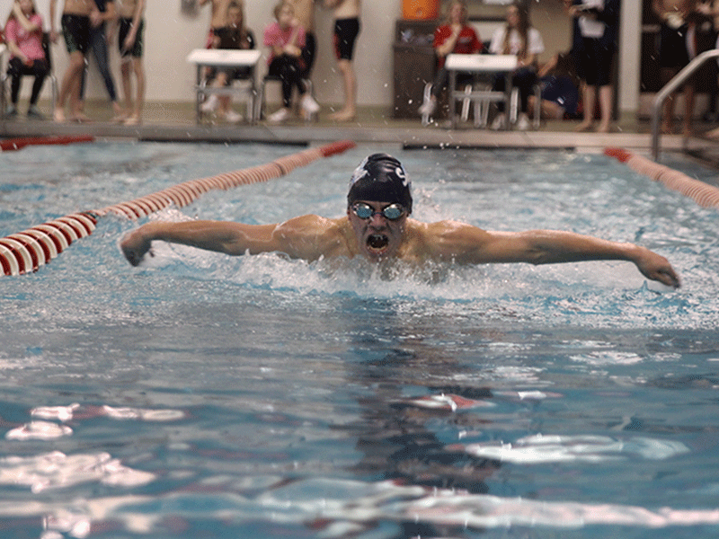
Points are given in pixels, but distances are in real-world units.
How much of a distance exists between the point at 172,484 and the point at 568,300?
339cm

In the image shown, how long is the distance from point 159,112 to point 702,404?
2072 cm

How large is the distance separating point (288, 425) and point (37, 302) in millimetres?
2463

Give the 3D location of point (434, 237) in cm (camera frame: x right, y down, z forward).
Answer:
(28, -12, 694)

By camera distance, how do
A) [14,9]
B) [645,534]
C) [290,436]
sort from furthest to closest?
[14,9], [290,436], [645,534]

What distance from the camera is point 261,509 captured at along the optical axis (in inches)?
133

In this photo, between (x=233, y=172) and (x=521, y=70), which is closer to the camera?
(x=233, y=172)

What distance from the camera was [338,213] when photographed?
11.5 m

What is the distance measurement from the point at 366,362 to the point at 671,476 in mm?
1593

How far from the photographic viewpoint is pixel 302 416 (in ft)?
14.0

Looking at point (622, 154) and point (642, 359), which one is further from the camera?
point (622, 154)

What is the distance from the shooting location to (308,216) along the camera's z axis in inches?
286

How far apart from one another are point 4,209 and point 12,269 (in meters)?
3.30

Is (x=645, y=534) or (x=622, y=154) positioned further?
(x=622, y=154)

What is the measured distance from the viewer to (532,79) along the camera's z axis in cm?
2069

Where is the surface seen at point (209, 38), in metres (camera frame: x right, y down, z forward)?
(-1.77, -2.73, 22.15)

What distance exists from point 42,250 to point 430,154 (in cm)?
1053

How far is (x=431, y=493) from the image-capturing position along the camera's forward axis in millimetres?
3470

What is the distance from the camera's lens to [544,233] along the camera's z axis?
21.3 feet

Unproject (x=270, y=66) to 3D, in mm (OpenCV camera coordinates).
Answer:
(-1043, -2374, 21879)

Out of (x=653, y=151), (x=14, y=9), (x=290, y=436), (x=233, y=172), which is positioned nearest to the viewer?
(x=290, y=436)

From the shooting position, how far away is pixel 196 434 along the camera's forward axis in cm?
405

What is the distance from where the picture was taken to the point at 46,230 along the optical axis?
27.4 ft
